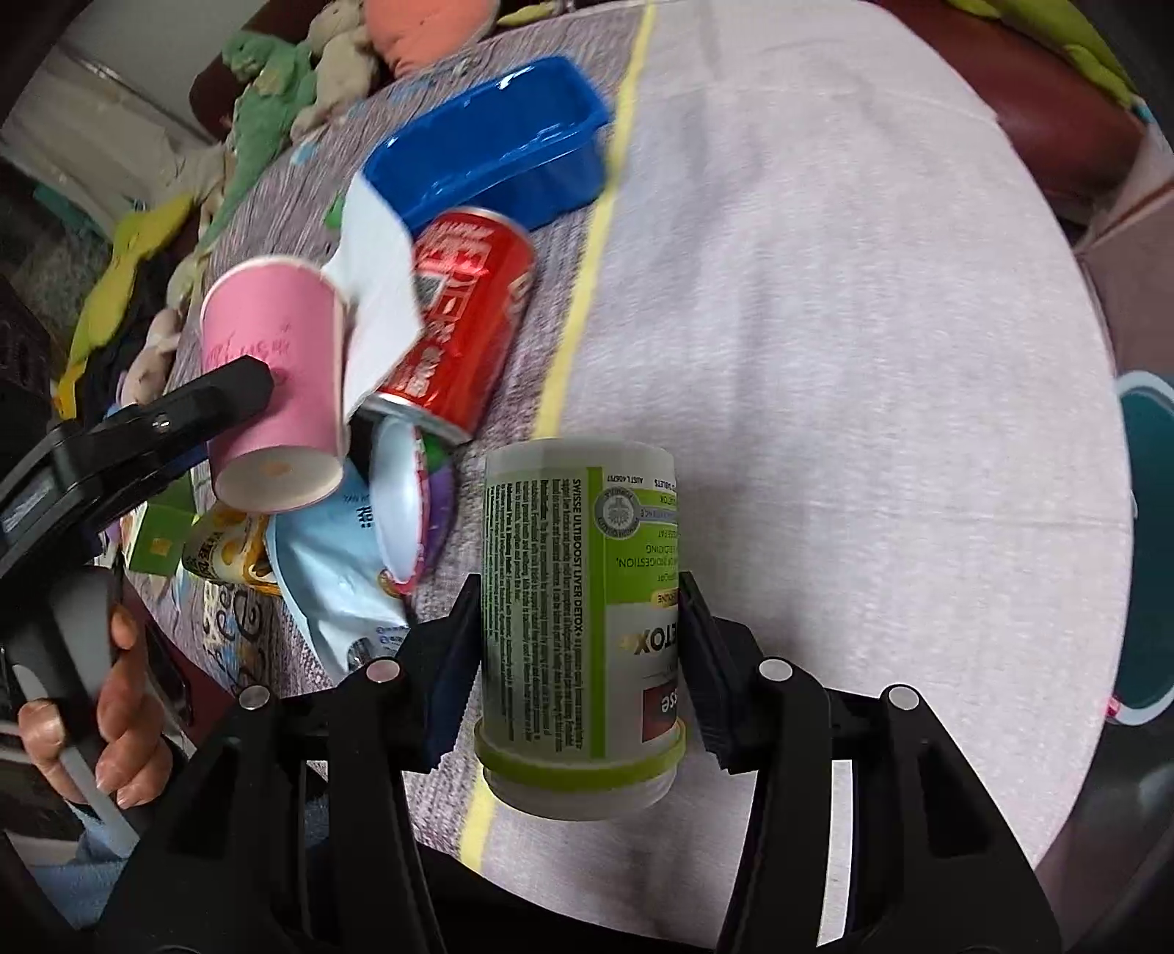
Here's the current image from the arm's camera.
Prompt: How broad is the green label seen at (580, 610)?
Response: ~0.044 m

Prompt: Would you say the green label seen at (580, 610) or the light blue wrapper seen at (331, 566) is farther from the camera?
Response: the light blue wrapper

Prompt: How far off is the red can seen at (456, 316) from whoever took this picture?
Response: ~0.156 m

